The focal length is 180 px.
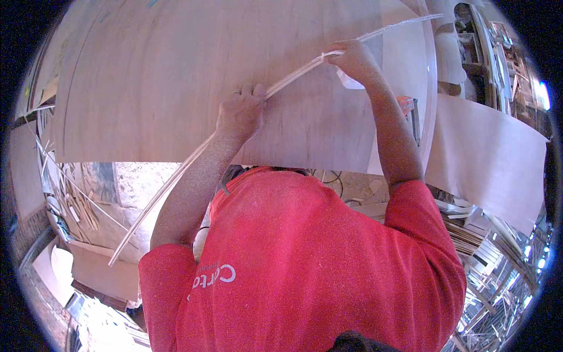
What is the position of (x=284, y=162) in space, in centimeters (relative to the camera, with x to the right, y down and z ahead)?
(0.6, -5.3, 46.3)

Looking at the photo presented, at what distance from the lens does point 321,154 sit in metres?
0.478

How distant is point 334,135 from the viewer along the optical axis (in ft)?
1.529

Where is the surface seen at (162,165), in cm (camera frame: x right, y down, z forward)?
(-93.9, -13.1, 118.9)

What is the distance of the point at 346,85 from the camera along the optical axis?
34.5 centimetres

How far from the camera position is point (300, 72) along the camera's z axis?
0.350 m

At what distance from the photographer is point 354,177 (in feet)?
5.297

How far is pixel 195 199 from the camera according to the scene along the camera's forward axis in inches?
11.11

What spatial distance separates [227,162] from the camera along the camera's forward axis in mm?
320

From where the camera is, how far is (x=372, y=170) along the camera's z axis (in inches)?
21.11

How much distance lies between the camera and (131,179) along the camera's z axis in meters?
1.162
